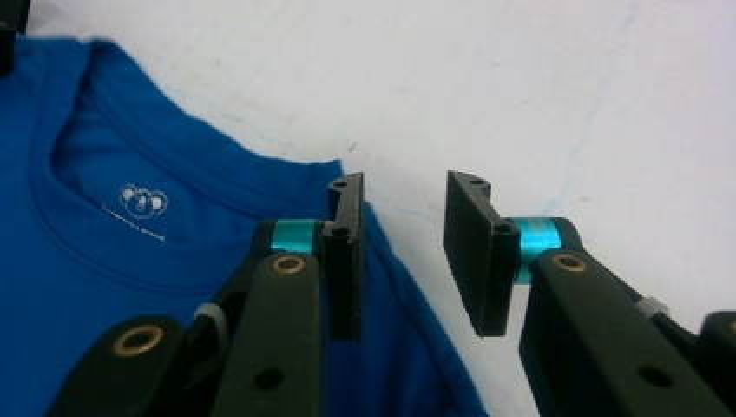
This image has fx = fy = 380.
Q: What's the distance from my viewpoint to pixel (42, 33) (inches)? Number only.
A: 6.9
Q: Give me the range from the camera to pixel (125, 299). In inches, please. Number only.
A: 4.6
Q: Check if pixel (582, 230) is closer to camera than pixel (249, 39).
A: yes
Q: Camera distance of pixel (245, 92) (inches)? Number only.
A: 6.2
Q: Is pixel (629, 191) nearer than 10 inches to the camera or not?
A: yes
